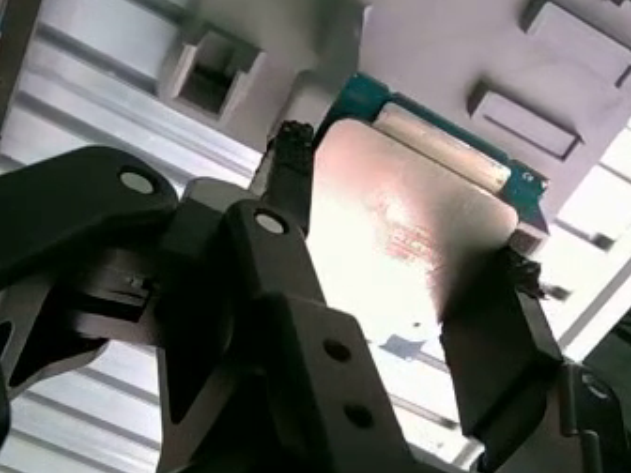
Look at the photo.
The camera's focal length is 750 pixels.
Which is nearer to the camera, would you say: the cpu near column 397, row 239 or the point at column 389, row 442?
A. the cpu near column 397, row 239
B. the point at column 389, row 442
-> B
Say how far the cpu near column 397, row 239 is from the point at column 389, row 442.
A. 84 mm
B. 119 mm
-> A
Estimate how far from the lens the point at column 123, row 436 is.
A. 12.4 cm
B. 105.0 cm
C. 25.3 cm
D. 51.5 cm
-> D
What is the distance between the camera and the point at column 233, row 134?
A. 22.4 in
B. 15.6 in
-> B
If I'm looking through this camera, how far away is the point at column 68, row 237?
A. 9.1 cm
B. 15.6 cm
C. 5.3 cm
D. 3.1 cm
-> A
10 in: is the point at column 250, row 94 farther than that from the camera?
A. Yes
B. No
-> A
